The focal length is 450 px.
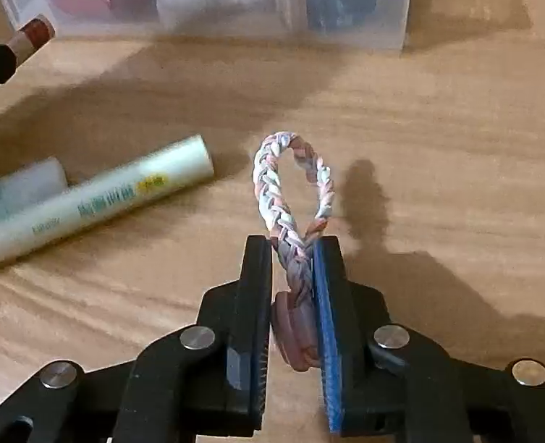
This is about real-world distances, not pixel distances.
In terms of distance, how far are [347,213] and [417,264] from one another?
0.03 metres

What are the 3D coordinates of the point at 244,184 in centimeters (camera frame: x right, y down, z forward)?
(-1.1, -1.4, 17.4)

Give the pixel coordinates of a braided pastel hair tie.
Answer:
[294, 182]

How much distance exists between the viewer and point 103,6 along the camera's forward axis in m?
0.23

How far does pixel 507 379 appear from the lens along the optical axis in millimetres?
66

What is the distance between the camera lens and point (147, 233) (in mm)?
166

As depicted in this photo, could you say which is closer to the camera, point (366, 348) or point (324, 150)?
point (366, 348)

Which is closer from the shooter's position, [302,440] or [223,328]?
[223,328]

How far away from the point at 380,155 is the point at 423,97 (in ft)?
0.14

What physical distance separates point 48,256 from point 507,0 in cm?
29.3

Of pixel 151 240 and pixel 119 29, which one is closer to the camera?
pixel 151 240

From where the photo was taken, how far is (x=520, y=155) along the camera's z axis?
6.52 inches

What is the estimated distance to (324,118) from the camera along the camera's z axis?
0.623 ft

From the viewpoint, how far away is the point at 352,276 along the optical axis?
0.484 ft

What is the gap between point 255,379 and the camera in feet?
0.24

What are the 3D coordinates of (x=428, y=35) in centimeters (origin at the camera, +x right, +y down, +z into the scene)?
(8.5, -9.8, 21.6)

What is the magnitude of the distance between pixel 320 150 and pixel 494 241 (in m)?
0.08

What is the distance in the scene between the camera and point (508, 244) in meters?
0.14
